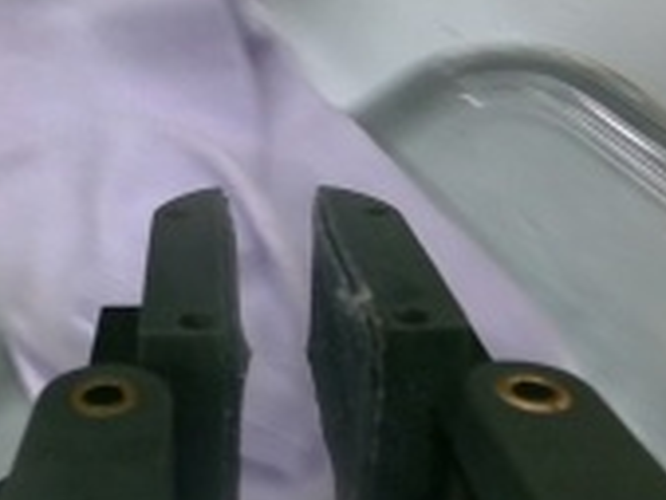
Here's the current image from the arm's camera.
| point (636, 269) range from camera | 16.1 centimetres |
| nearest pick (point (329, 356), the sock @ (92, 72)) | point (329, 356) |
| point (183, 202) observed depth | 10.6 centimetres |
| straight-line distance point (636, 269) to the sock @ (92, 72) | 12.2 centimetres |
